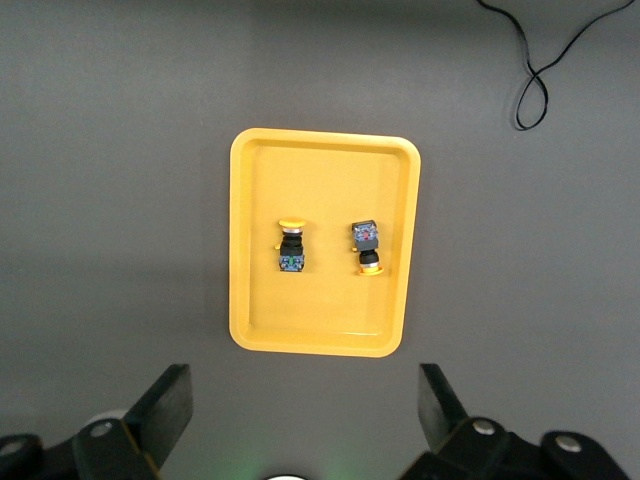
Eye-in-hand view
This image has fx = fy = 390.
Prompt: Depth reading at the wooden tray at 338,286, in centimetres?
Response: Wooden tray not visible

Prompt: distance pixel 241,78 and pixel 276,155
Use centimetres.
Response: 11.7

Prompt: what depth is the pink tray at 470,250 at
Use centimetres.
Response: Not found

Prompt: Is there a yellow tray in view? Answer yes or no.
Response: Yes

